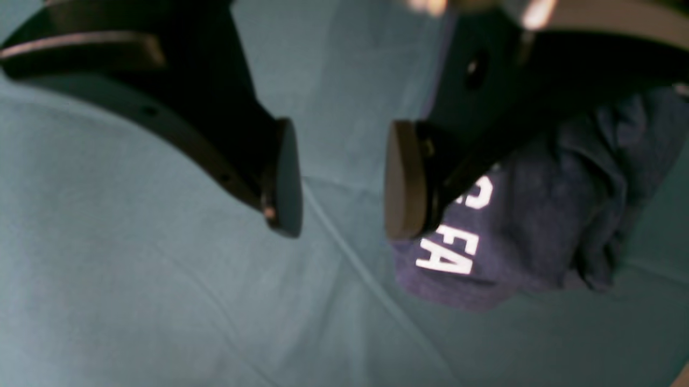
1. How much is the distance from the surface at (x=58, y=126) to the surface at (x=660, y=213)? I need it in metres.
My estimate is 0.533 m.
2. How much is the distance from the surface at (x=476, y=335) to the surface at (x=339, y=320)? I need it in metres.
My estimate is 0.149 m.
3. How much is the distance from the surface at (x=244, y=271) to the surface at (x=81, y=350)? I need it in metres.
My estimate is 0.165 m.
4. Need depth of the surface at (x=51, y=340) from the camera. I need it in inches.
Looks like 9.8 in.
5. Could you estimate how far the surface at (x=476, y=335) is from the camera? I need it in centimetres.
Depth: 30.7 cm.
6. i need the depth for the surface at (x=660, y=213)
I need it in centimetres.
It's 28.7 cm away.
